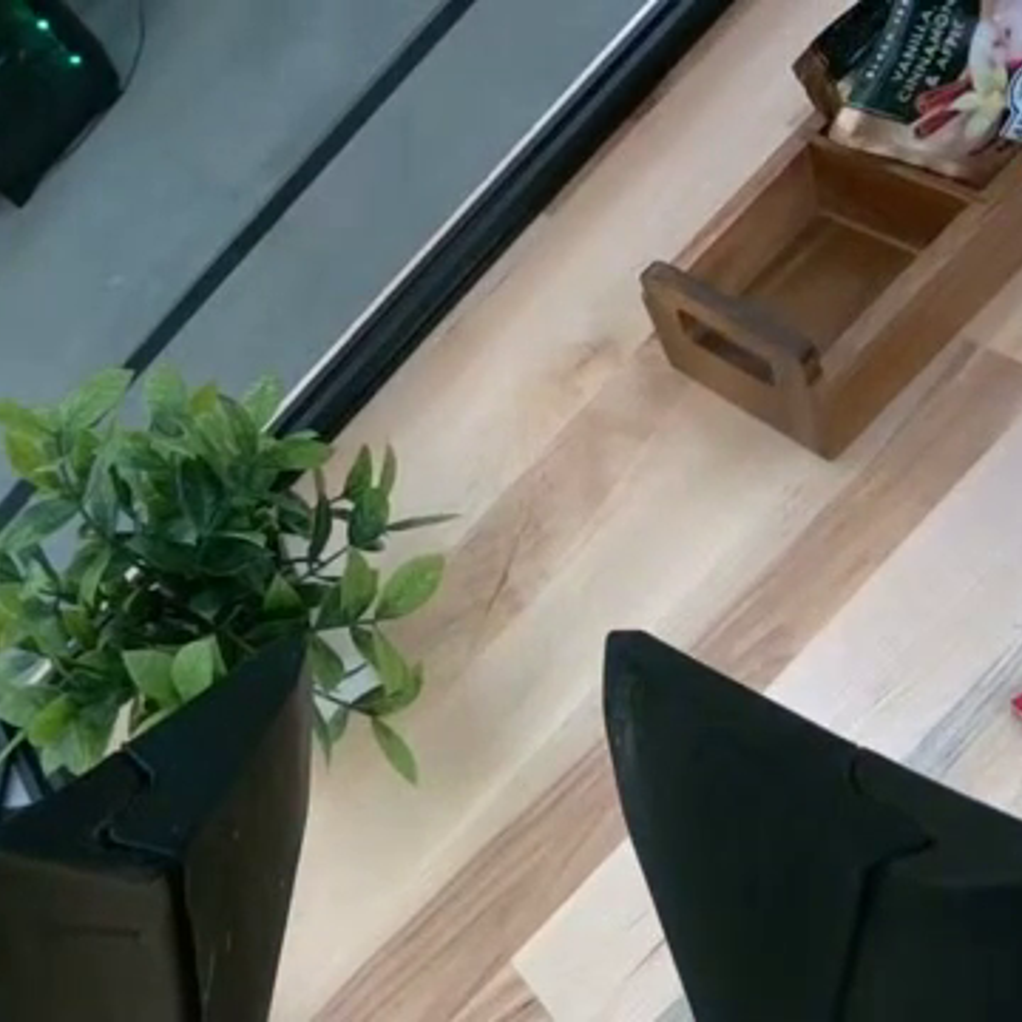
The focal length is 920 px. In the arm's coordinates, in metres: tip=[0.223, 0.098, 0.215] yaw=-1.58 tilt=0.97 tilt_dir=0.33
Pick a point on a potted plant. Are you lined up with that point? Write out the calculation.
Potted plant: pixel (168, 563)
Spot straight below the gripper: (730, 923)
Offset right in the image ≈ -0.140 m
Offset up in the image ≈ 0.103 m
Image right, in the arm's axes = (cos(yaw), sin(yaw)) = (cos(-1.58), sin(-1.58)) = (-0.009, -1.000)
Image up, in the arm's axes = (-sin(yaw), cos(yaw)) = (1.000, -0.009)
Move = offset right × image right + offset up × image up = -0.140 × (-0.009, -1.000) + 0.103 × (1.000, -0.009) = (0.104, 0.139) m
New position = tip + move = (0.223, 0.098) + (0.104, 0.139) = (0.327, 0.237) m
Length of the move = √(0.104² + 0.139²) = 0.174 m
Lined up (within 0.02 m)? 0.174 ≥ 0.02, so no
